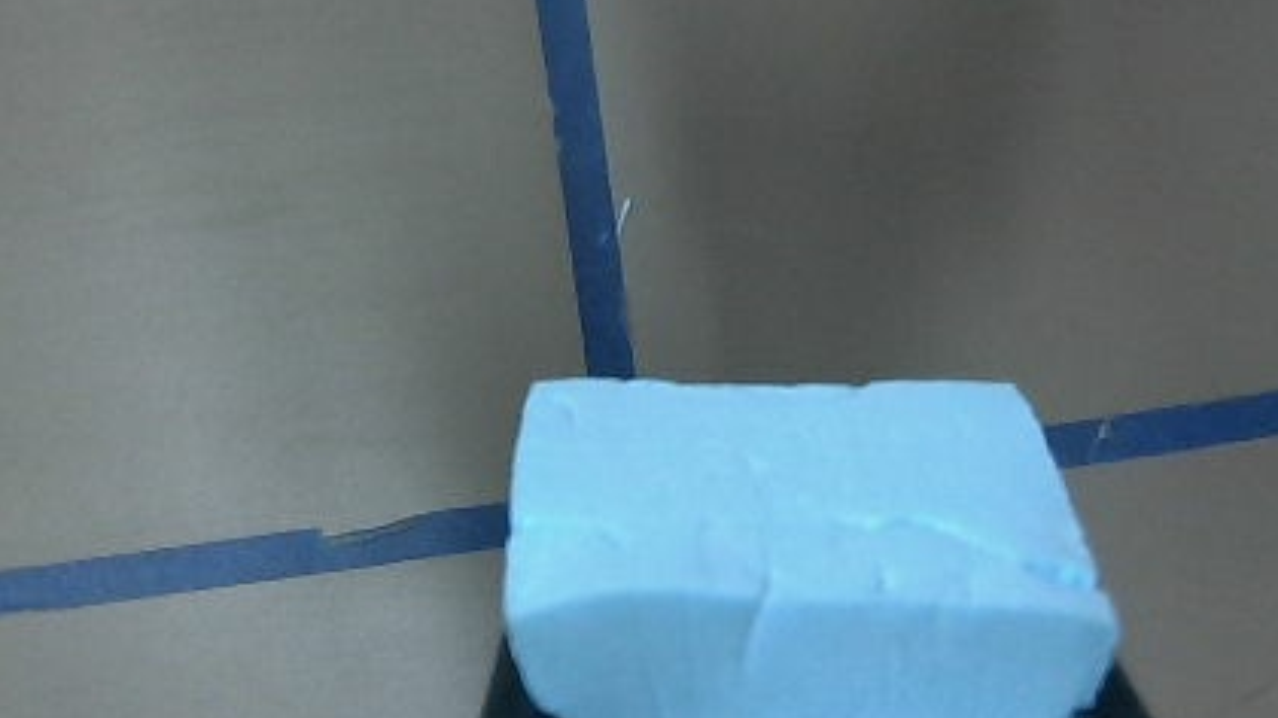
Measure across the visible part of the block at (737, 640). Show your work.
Real size ~ 5.6 cm
Endpoints: (512, 640), (1112, 640)
Size in the image = 1112 - 512 = 600 px
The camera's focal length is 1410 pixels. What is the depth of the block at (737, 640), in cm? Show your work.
Depth = focal length * real size / size in the image = 1410 * 5.6 / 600 = 13.2 cm
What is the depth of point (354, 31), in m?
0.282
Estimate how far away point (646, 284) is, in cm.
29.1
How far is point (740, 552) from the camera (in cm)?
13.9
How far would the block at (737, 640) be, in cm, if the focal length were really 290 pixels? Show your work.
Depth = focal length * real size / size in the image = 290 * 5.6 / 600 = 2.7 cm
